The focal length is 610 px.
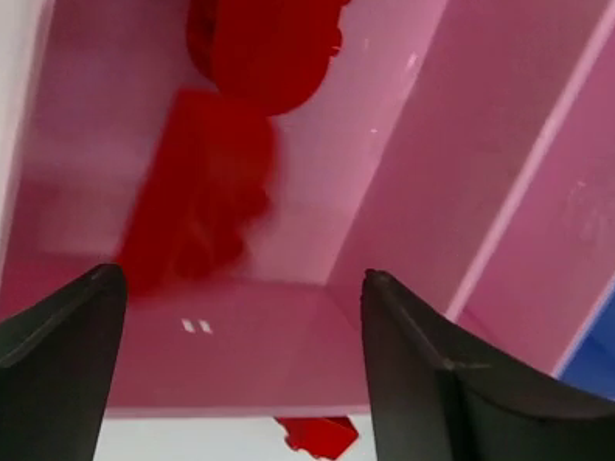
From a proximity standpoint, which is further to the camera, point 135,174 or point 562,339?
point 562,339

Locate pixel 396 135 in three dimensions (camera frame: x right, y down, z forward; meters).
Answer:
(0.036, -0.038, 0.249)

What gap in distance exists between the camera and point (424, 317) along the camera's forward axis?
0.360 ft

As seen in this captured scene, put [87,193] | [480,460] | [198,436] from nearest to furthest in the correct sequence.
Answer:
[480,460]
[87,193]
[198,436]

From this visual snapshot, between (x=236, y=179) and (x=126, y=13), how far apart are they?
63 millimetres

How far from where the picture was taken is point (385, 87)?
24.0cm

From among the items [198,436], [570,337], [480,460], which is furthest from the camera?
[198,436]

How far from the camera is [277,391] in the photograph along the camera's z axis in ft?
0.677

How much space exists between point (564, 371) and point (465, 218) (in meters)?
0.127

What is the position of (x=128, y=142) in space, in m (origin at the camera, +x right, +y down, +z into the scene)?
(-0.063, -0.031, 0.208)

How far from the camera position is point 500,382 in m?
0.081

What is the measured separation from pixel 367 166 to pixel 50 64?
0.426 feet

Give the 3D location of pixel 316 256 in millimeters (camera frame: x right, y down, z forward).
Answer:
(3, 11, 269)

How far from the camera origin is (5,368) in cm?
8.2

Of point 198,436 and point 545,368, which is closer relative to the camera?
point 545,368

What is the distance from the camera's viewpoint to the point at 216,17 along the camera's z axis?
0.553ft

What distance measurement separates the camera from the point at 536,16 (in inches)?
7.72

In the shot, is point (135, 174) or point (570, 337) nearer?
point (135, 174)

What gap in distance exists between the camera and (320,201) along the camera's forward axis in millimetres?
255

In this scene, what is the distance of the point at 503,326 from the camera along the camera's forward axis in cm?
28.7

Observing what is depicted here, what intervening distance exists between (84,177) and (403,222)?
4.73 inches

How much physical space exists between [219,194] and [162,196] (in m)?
0.020

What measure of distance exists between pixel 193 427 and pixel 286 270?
96 millimetres
